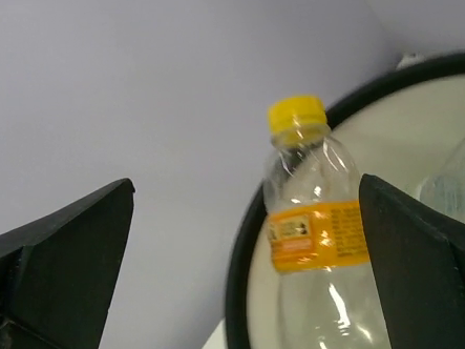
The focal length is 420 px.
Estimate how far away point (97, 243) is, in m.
0.12
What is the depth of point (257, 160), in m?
0.56
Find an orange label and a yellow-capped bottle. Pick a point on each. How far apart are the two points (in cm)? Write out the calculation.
Orange label: pixel (315, 237), depth ≈ 18.9 cm
Yellow-capped bottle: pixel (319, 210), depth ≈ 19.4 cm
Offset across the image ≈ 1.1 cm
Depth offset = 19.4 − 18.9 = 0.5 cm
Straight-line distance = √(offset across the image² + depth offset²) = √(1.1² + 0.5²) = 1.2 cm
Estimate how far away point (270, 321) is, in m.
0.20
